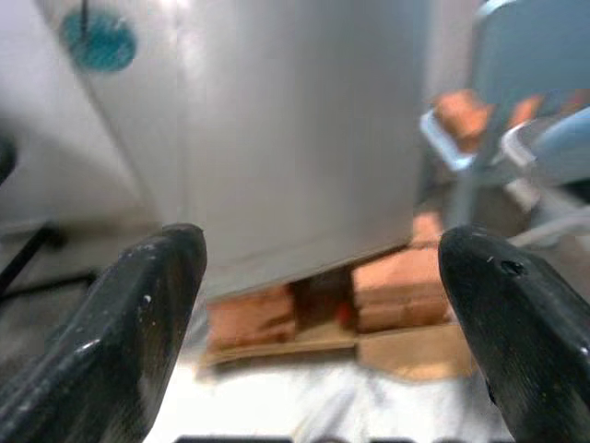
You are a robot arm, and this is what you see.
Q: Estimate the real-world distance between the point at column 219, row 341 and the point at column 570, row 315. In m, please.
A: about 0.878 metres
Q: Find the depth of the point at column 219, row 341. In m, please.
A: about 0.868 metres
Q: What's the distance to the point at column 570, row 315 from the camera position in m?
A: about 0.060 metres
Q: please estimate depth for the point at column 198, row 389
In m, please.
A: about 0.825 metres
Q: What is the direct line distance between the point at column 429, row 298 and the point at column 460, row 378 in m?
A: about 0.175 metres
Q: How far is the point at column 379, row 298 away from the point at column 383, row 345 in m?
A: about 0.100 metres
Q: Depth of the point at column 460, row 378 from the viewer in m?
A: about 0.770 metres
